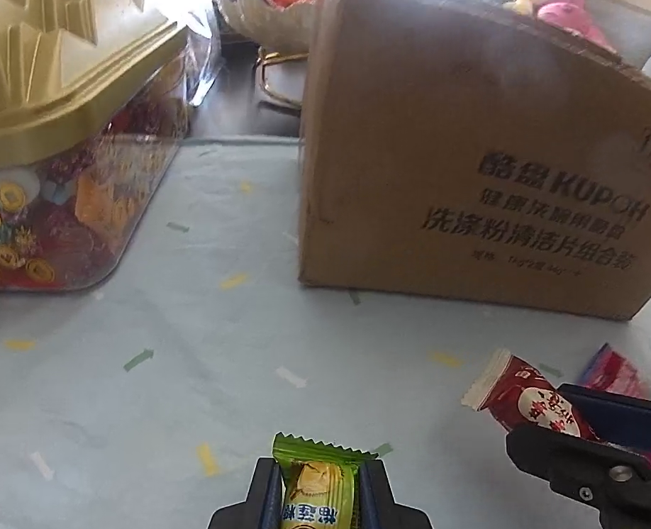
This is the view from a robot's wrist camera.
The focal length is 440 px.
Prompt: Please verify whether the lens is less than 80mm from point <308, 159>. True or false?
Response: false

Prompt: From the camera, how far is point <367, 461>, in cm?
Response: 11.0cm

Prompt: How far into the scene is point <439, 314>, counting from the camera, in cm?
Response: 22.5cm

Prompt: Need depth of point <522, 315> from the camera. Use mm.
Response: 235mm

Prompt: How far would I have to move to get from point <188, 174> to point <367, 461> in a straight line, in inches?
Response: 9.7in

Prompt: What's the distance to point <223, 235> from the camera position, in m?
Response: 0.250m

